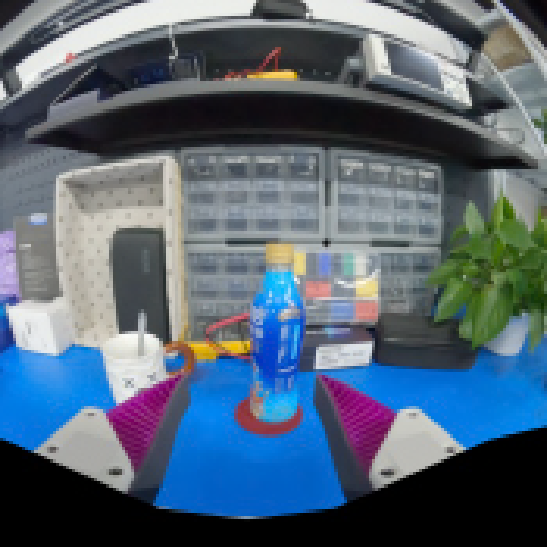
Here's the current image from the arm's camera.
What's the depth to the dark shelf located at column 242, row 104, in cm? 38.8 cm.
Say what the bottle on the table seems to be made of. Plastic.
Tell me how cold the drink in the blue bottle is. Can't tell from the photo.
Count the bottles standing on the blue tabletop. There is one bottle on the tabletop.
